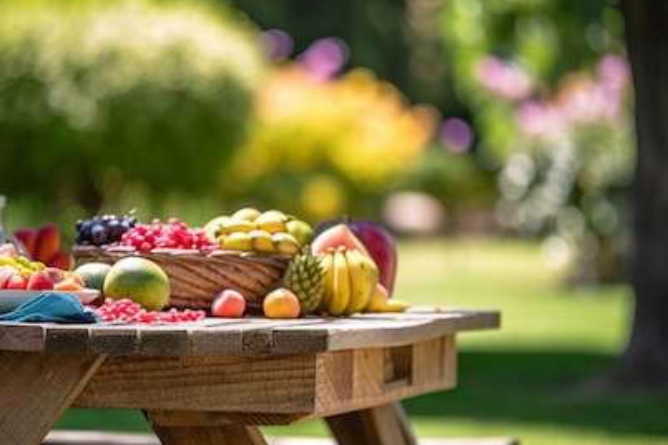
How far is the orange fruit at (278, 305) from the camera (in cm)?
534.1
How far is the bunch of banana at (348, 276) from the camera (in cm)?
572.3
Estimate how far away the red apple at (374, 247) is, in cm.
634.9
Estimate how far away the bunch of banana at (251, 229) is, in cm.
568.1
